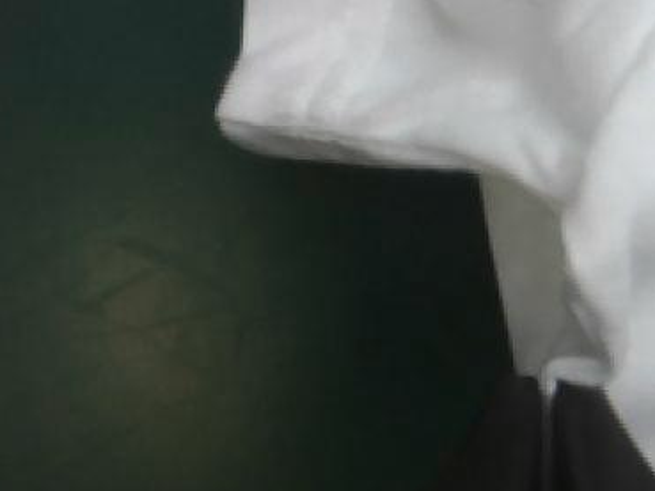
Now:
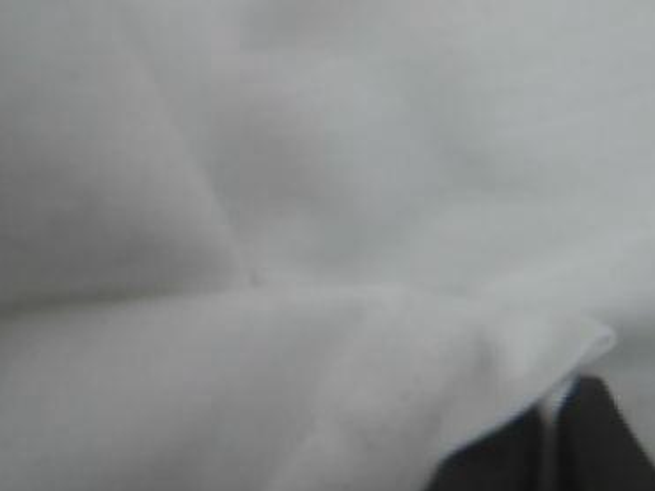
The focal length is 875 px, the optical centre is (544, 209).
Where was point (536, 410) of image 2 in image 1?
on the gripper
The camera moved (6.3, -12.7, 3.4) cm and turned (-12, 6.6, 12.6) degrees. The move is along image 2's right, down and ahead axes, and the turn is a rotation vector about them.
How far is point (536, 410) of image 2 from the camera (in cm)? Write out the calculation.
Same point in image 1: it moves with the camera, so can't triangulate
Depth by eye ≈ 10.6 cm
